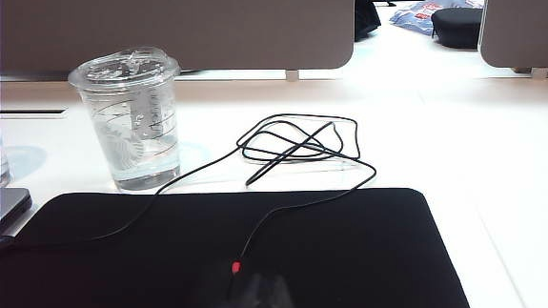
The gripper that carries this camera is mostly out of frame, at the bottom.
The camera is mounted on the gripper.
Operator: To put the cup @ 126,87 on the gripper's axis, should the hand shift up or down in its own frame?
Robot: down
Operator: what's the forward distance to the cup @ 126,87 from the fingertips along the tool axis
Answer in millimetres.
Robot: 272 mm
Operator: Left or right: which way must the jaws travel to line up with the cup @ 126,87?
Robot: left
